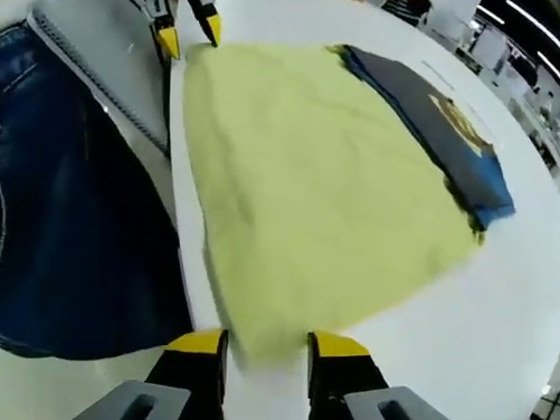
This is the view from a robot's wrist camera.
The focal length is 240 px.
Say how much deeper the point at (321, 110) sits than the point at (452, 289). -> around 6.8 centimeters
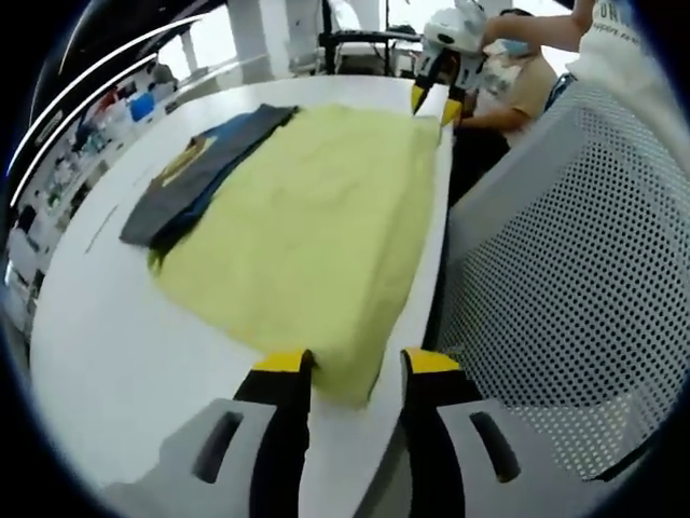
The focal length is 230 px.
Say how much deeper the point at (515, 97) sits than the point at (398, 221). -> around 34.8 centimeters
